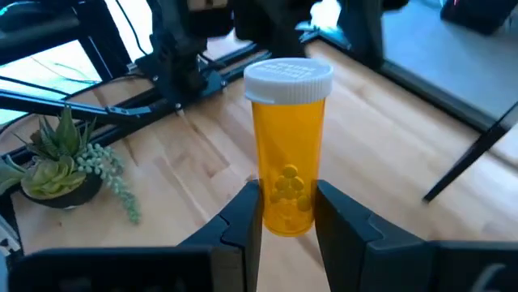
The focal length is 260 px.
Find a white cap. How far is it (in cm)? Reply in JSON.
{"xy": [289, 83], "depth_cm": 7.7}
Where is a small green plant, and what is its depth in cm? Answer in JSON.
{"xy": [56, 157], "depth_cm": 37.7}
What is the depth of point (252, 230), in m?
0.07
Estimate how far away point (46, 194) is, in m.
0.35
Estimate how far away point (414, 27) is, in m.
2.38
